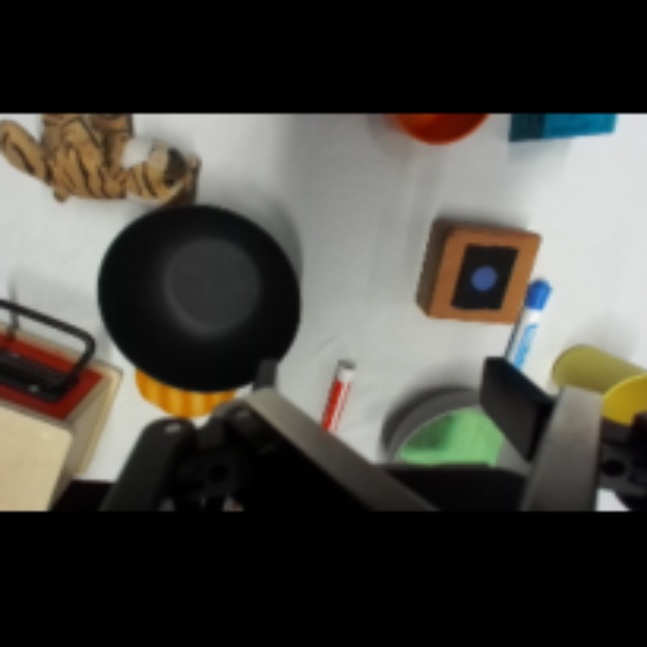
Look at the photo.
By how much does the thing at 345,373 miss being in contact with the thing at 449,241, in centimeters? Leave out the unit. 9.7
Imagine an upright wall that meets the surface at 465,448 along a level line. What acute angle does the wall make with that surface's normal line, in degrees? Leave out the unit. 3
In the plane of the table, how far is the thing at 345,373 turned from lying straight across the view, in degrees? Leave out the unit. 79
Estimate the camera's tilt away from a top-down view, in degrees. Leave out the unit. 22
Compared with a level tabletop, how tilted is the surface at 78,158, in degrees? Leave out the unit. 22
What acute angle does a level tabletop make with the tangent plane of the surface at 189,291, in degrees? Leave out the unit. 2
